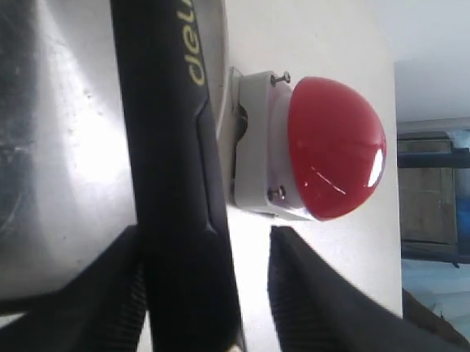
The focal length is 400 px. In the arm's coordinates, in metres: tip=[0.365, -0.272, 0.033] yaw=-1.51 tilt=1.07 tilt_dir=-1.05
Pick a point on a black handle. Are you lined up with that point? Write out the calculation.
Black handle: pixel (192, 302)
Where the gripper would land if lowered straight down: (104, 238)
Gap right in the image ≈ -0.026 m, ignoring height (the point only appears right of the landing spot because of the viewpoint)
Gap up in the image ≈ -0.005 m
Image right, in the arm's axes = (cos(yaw), sin(yaw)) = (cos(-1.51), sin(-1.51)) = (0.061, -0.998)
Image up, in the arm's axes = (-sin(yaw), cos(yaw)) = (0.998, 0.061)
Move = gap right × image right + gap up × image up = -0.026 × (0.061, -0.998) + (-0.005) × (0.998, 0.061) = (-0.007, 0.026) m
Goal = tip + move = (0.365, -0.272) + (-0.007, 0.026) = (0.358, -0.246) m
Distance to move = √((-0.007)² + 0.026²) = 0.027 m
Lined up (within 0.02 m)? 0.027 ≥ 0.02, so no
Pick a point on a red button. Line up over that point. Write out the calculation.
Red button: pixel (335, 129)
Where the gripper would land if lowered straight down: (104, 238)
Gap right in the image ≈ 0.121 m
Gap up in the image ≈ 0.046 m
Image right, in the arm's axes = (cos(yaw), sin(yaw)) = (cos(-1.51), sin(-1.51)) = (0.061, -0.998)
Image up, in the arm's axes = (-sin(yaw), cos(yaw)) = (0.998, 0.061)
Move = gap right × image right + gap up × image up = 0.121 × (0.061, -0.998) + 0.046 × (0.998, 0.061) = (0.053, -0.118) m
Goal = tip + move = (0.365, -0.272) + (0.053, -0.118) = (0.418, -0.390) m
Distance to move = √(0.053² + (-0.118)²) = 0.129 m
Lined up to begin with (within 0.02 m)? 0.129 ≥ 0.02, so no
